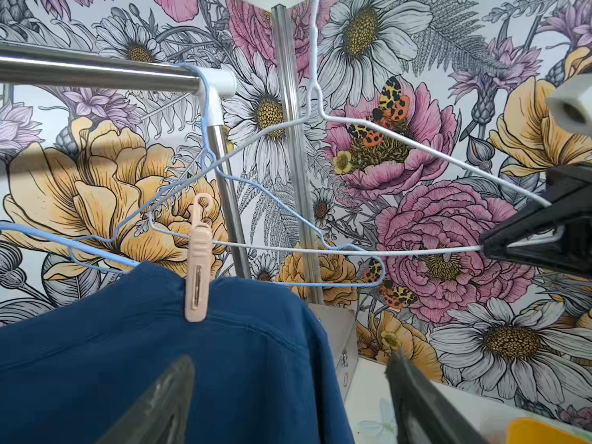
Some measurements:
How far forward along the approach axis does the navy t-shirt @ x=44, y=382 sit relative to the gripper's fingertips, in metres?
0.040m
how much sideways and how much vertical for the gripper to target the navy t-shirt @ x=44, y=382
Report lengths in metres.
Left 0.150m / down 0.066m
